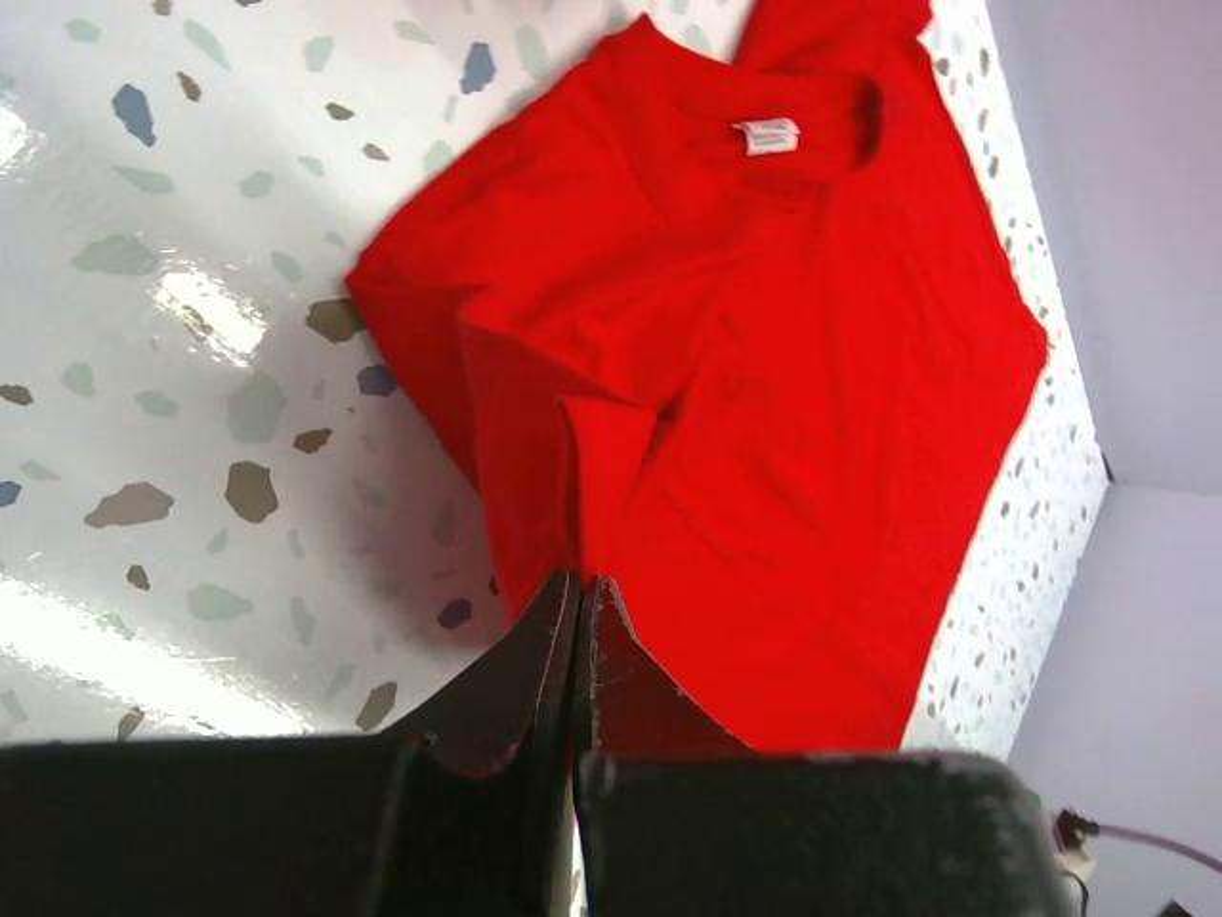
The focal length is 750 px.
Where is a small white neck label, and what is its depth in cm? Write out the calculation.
Pixel: (774, 134)
Edges: (747, 139), (798, 133)
Size in the image = sqrt((798 - 747)^2 + (139 - 133)^2) = 51 px
True size ≈ 2.6 cm
Distance = focal length * true size / size in the image = 750 * 2.6 / 51 = 38.2 cm
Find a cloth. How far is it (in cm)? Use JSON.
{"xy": [728, 381], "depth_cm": 38.8}
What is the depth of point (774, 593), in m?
0.45
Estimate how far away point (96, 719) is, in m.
0.22
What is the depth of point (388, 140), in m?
0.26
